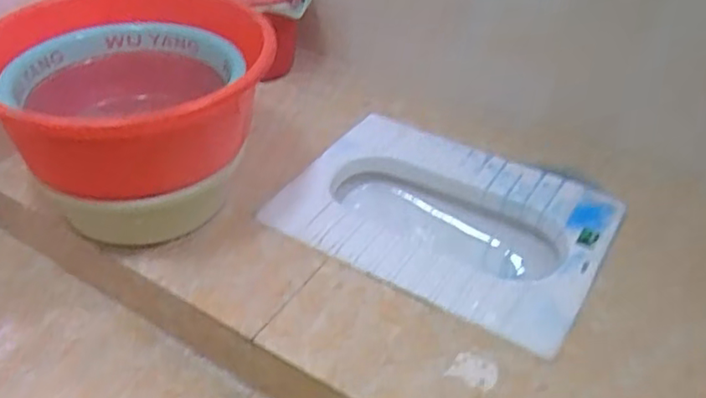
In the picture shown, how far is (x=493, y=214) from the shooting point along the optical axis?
3.597ft

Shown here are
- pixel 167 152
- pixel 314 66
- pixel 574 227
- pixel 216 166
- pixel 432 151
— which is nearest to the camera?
pixel 167 152

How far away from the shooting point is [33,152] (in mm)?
787

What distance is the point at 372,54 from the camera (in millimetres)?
1443

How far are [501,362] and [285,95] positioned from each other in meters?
0.71

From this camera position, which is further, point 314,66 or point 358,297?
point 314,66

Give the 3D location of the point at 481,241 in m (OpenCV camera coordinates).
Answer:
(0.213, 0.070, 1.090)

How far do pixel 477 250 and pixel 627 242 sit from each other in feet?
0.75

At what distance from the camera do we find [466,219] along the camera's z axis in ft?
3.68

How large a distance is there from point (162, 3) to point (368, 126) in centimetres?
45.8

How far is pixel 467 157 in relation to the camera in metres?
1.16

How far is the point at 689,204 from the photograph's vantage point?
1.12 meters

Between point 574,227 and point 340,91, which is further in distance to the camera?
point 340,91

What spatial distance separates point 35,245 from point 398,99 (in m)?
0.73

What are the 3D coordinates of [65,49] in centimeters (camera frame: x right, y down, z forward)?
(-43.3, -22.5, 93.0)

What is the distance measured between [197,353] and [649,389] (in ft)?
1.96

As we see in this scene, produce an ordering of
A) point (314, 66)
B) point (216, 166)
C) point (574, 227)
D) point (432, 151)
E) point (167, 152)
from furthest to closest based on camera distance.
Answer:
point (314, 66), point (432, 151), point (574, 227), point (216, 166), point (167, 152)

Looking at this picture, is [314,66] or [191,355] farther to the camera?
[314,66]

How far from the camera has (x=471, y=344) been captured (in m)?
0.84

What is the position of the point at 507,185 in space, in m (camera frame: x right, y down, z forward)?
(0.263, -0.024, 1.118)

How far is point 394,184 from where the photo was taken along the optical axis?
1.17m

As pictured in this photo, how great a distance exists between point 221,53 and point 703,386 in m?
0.79

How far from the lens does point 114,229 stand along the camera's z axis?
0.90 meters
